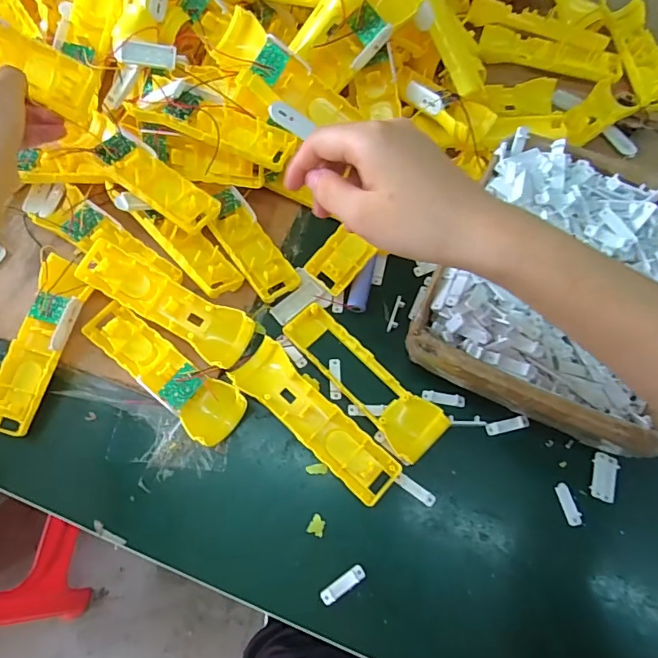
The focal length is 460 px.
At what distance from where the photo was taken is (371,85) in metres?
0.471

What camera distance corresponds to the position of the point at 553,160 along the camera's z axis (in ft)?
1.260

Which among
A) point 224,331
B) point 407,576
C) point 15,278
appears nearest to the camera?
point 407,576

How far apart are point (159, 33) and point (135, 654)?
3.793 feet

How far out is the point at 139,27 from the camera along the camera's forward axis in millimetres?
449

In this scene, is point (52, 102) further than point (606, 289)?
Yes

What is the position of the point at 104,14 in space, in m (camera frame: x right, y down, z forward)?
(-0.224, -0.314, 0.456)

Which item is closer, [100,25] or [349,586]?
[349,586]

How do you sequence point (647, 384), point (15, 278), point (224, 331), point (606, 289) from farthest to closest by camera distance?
point (15, 278) → point (224, 331) → point (647, 384) → point (606, 289)

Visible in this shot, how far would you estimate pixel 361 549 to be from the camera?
0.365 meters

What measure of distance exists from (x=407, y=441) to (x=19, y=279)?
41.0cm

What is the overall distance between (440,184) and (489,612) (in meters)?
0.322

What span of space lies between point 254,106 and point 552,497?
1.457ft

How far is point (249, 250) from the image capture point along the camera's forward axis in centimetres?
45.0

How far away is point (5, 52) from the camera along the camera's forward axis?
14.45 inches

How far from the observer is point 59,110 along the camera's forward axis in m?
0.370

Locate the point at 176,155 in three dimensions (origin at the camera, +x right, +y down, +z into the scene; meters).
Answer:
(-0.153, -0.174, 0.458)

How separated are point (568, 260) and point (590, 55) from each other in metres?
0.466

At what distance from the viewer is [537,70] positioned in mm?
533

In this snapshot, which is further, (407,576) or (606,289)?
(407,576)

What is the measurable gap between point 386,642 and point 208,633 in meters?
0.822

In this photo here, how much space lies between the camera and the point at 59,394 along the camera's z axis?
41.4 centimetres

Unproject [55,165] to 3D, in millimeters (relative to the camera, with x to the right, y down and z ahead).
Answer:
(-276, -165, 461)
